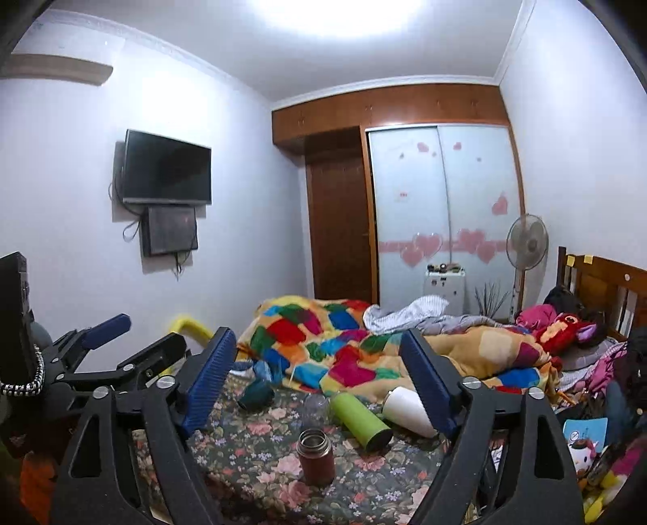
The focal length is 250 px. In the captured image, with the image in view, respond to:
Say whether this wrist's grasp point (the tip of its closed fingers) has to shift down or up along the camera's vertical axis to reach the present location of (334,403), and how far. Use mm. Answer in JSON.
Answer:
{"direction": "down", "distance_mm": 285}

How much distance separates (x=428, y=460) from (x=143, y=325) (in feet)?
4.978

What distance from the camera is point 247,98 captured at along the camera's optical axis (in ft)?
6.834

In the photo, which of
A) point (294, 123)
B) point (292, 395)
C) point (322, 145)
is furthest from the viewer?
point (322, 145)

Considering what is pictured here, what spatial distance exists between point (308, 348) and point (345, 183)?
242.7cm

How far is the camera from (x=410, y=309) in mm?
1221

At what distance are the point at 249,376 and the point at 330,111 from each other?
8.302ft

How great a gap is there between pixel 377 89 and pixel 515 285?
89.62 inches

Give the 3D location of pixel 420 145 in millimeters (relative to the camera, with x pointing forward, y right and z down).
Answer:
(2035, 1003, -1165)

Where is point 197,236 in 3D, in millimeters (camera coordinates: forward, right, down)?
(1658, -851, -225)

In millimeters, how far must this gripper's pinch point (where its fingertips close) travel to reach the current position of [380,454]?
456

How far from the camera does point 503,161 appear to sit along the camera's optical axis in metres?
1.713

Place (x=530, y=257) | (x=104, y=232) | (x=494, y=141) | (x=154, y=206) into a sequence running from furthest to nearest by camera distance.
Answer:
(x=494, y=141) > (x=530, y=257) > (x=154, y=206) > (x=104, y=232)

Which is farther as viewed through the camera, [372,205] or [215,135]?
[372,205]

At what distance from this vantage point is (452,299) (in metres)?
1.816

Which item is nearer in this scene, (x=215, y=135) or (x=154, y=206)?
(x=154, y=206)

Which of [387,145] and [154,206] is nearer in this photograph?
[154,206]

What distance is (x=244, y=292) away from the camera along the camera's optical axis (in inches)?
84.56

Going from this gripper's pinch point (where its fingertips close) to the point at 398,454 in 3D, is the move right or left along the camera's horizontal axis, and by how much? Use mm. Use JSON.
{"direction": "right", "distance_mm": 168}

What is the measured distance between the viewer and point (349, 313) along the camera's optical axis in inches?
52.72

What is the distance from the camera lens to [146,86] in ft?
3.439

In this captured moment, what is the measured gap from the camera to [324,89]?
7.209 feet

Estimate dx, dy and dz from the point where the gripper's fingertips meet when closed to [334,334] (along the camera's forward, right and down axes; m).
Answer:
(1.085, 0.091, 0.297)

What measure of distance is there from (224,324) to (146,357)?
6.288ft

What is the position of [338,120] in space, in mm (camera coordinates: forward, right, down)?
(2270, 239, -1520)

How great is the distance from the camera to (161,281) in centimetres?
135.7

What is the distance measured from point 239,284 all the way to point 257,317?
2.982 ft
